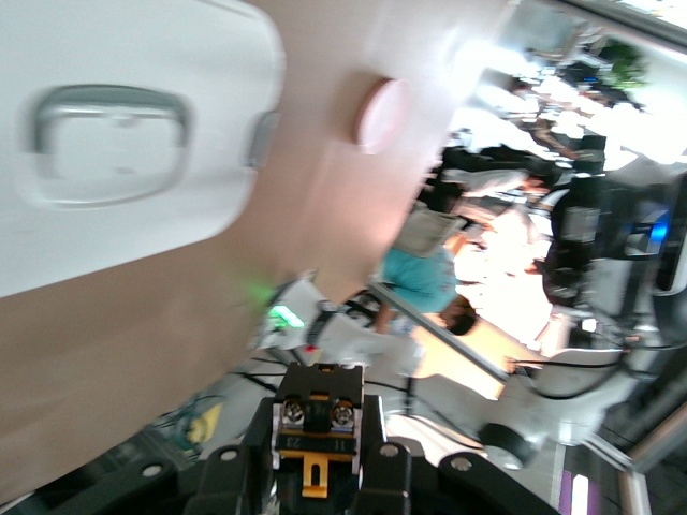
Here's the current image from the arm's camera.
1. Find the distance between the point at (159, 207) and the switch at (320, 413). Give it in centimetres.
32.1 cm
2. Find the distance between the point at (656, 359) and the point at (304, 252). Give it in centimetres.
76.5 cm
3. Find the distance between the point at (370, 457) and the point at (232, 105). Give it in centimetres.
35.5 cm
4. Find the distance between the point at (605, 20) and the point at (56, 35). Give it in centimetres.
144.7 cm
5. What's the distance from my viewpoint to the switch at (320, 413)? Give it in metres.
0.129 m
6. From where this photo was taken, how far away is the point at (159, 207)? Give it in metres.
0.385 m
